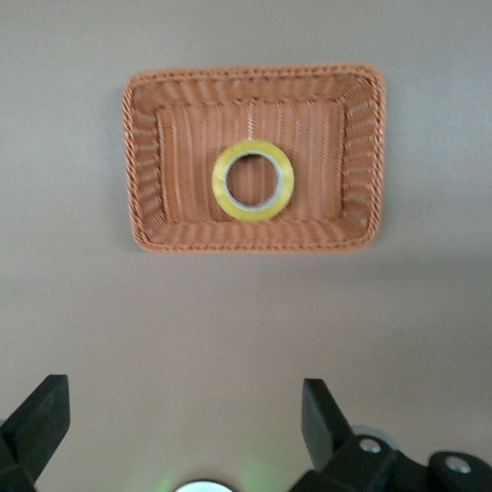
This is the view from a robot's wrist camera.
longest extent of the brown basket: 34.2 cm
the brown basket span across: 24.3 cm
